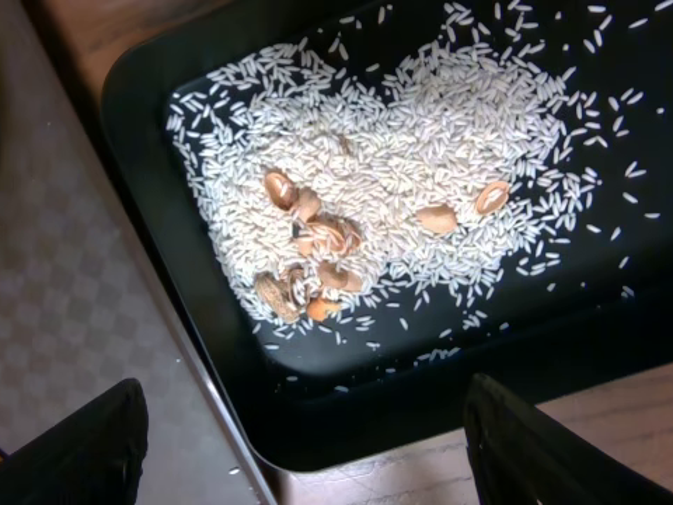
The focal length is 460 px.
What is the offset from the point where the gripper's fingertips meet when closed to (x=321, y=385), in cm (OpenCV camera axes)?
(0.1, 3.3, 13.7)

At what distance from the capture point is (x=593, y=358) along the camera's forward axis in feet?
0.678

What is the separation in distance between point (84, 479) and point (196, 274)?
0.148 meters

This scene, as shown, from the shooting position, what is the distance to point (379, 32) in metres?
0.196

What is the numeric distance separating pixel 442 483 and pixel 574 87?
0.204 metres

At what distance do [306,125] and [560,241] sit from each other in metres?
0.128

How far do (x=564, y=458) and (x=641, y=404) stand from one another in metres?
0.217

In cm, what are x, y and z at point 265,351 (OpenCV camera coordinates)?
(-3.6, 5.0, 22.7)

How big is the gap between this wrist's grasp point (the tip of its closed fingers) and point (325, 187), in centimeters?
12.6

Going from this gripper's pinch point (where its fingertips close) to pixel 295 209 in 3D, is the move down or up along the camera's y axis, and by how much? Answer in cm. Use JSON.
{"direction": "up", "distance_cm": 5.4}

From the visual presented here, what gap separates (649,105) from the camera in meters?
0.206

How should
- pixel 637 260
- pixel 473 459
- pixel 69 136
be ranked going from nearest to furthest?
pixel 473 459 → pixel 69 136 → pixel 637 260

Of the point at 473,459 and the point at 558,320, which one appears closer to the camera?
the point at 473,459

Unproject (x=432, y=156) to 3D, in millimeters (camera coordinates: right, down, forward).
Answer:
(42, -42, 205)

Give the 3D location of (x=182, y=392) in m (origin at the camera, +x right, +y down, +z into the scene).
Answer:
(-0.080, 0.072, 0.230)

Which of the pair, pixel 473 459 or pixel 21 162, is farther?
pixel 21 162

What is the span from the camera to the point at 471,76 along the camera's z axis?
0.655ft

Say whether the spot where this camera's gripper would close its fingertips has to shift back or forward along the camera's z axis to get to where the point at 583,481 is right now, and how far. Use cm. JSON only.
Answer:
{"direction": "back", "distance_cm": 3.4}

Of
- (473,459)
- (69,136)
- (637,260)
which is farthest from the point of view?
(637,260)

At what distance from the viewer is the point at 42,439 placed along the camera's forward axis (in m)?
0.064

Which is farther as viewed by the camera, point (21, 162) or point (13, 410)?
point (13, 410)

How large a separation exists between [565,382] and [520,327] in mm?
35

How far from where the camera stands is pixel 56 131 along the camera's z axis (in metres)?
0.200

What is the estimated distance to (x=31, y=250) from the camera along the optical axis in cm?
21.2

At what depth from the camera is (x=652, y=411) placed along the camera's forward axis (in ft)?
0.789

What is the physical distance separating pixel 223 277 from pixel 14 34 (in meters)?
0.145

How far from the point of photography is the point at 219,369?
0.209 metres
